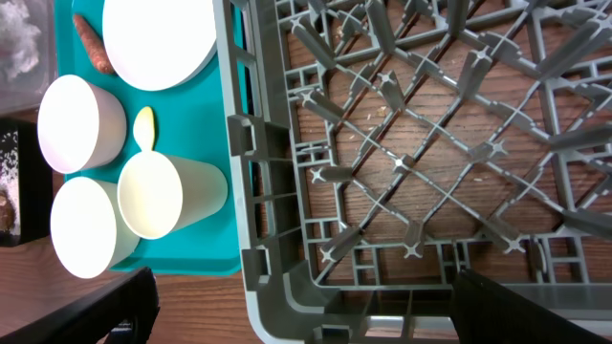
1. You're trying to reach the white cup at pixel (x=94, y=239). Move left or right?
left
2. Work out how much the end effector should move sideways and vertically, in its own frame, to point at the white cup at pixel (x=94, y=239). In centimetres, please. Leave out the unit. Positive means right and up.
[-26.5, -16.9]
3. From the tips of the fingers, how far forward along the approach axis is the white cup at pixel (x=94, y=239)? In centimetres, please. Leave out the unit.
24.3
